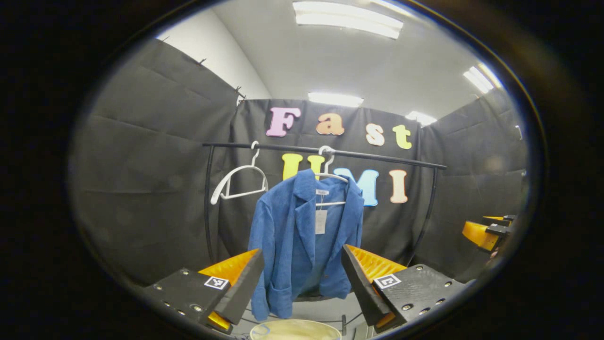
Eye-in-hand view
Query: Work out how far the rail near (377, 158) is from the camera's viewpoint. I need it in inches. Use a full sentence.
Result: The rail near (377, 158) lies at roughly 18.1 in from the camera.
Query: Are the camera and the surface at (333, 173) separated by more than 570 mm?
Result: yep
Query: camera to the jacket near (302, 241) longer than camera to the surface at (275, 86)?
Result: nope
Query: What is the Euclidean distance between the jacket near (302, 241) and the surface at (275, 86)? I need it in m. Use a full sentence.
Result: The real-world distance between the jacket near (302, 241) and the surface at (275, 86) is approximately 3.245 m.
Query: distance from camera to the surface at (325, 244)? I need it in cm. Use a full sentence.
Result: The z-distance from the camera to the surface at (325, 244) is 48.3 cm.
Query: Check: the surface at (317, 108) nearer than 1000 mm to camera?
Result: nope
